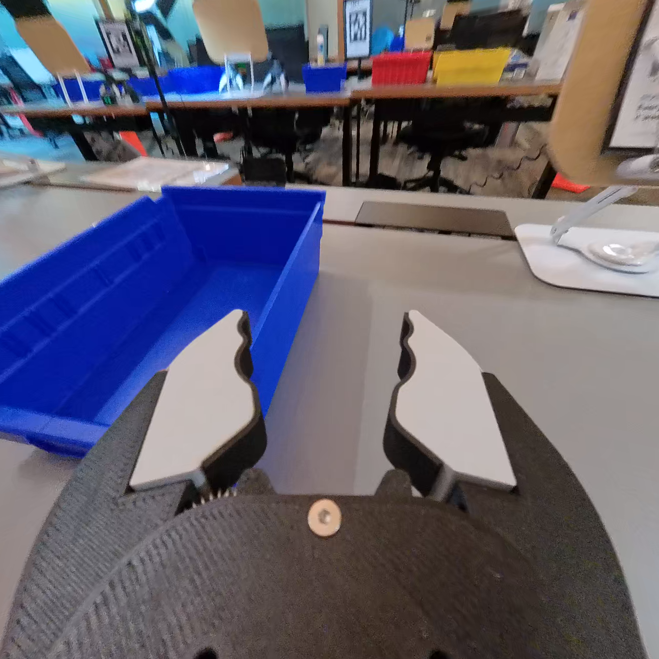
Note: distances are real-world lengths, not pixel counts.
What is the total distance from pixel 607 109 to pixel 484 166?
3269 millimetres

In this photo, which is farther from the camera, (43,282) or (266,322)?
(43,282)

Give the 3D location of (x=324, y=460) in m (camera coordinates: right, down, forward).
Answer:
(-0.004, 0.099, 0.208)

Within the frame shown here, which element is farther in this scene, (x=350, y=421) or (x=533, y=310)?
(x=533, y=310)

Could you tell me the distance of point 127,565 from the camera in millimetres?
44

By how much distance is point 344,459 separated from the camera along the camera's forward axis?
208 millimetres

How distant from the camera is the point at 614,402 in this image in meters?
0.23

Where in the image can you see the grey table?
(463, 338)

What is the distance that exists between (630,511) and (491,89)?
5.299ft

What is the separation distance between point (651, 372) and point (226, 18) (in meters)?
2.03

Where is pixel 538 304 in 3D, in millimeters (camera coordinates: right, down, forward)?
(242, -28, 320)

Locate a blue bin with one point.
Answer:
(289, 303)

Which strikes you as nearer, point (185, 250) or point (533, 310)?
point (533, 310)

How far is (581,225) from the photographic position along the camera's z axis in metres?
0.45

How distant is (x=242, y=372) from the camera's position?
0.304ft

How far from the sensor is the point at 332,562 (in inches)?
1.76

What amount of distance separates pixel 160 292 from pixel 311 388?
0.24m

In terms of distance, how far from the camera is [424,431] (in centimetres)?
7.0

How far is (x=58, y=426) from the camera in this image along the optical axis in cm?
17.2
